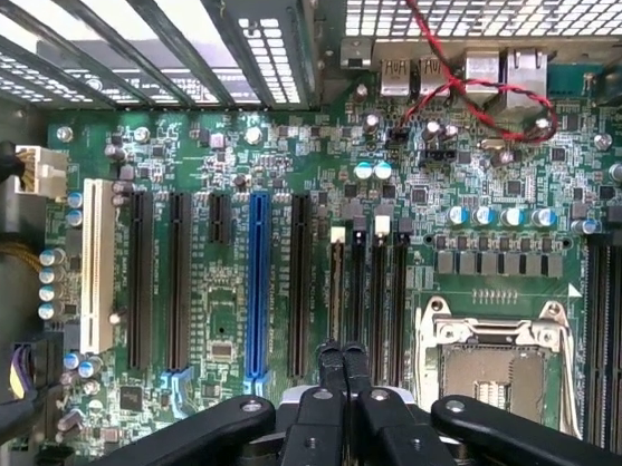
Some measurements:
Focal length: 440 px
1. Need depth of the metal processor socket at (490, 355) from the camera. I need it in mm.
213 mm
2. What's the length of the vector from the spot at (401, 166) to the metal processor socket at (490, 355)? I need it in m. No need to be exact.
0.10 m
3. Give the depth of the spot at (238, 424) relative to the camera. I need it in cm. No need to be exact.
9 cm
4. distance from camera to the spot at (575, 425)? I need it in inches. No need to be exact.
8 in
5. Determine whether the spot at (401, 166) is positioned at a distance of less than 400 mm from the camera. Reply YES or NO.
YES
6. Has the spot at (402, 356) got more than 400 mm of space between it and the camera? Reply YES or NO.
NO
